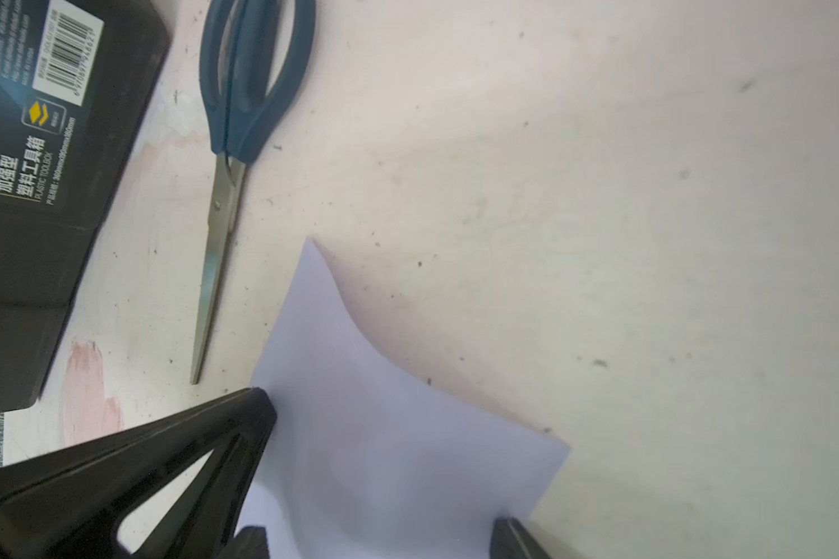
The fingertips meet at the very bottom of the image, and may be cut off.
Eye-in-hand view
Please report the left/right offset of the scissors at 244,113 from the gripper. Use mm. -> 54 millimeters to the left
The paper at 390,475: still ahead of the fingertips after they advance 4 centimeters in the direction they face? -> no
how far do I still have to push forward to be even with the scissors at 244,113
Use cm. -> approximately 10.8 centimeters
